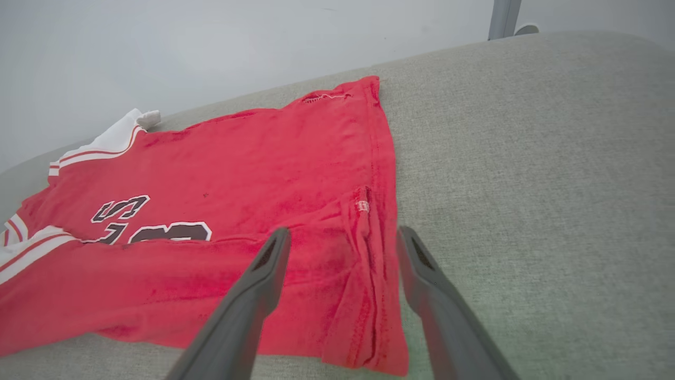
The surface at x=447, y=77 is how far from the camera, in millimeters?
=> Roughly 258 millimeters
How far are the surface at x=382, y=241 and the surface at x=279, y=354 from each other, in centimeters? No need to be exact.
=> Roughly 9 centimeters
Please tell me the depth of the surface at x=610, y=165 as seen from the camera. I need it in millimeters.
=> Roughly 162 millimeters
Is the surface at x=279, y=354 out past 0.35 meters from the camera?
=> No
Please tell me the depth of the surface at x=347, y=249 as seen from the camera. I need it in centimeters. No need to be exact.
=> Roughly 16 centimeters
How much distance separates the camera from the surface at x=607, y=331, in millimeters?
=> Roughly 117 millimeters
